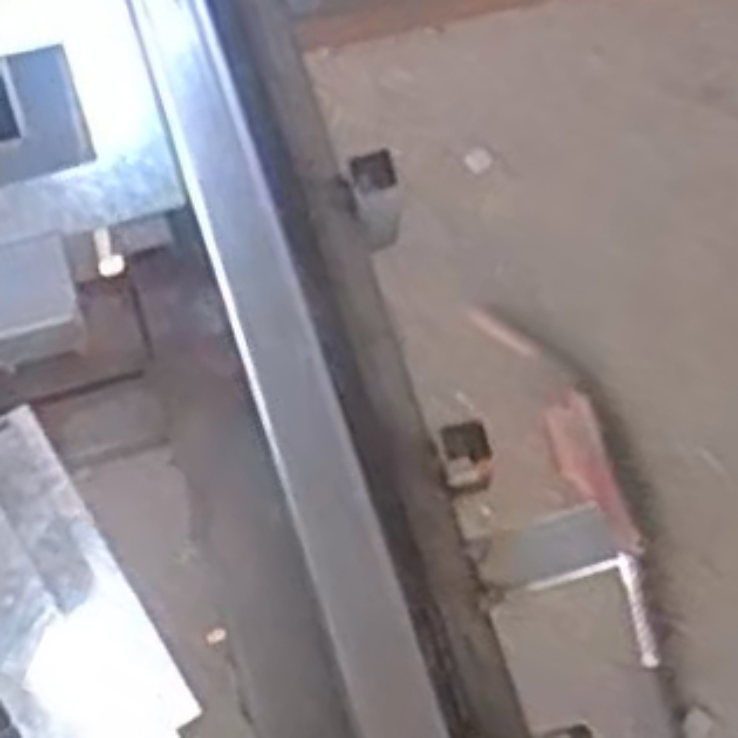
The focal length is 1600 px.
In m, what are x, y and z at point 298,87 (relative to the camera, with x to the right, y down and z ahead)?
(-0.031, -0.123, 0.694)

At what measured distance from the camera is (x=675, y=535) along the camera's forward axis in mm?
1409

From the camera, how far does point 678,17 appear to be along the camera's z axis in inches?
60.85

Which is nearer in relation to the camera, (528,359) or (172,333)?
(172,333)

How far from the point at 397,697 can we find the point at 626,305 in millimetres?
920

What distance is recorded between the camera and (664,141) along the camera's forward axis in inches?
60.15

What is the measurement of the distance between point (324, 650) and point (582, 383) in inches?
33.62

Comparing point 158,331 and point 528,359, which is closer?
point 158,331

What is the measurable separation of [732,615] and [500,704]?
832 millimetres

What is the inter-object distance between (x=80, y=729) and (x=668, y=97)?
1.157 m

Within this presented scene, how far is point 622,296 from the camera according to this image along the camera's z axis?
1.475 meters

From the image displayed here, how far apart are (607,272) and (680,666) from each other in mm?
354

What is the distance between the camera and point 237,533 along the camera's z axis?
0.646 m

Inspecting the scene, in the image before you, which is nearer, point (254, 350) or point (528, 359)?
point (254, 350)

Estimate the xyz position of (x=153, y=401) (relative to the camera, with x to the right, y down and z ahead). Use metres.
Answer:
(-0.088, 0.013, 0.650)

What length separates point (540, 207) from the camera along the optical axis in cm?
149.8

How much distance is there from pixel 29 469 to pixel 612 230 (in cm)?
106.9

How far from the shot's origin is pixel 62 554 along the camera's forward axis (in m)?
0.495

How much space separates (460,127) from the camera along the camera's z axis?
1.512 m

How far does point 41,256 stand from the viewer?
0.646m

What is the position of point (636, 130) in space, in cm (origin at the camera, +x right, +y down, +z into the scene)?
(25.1, -22.6, 152.6)
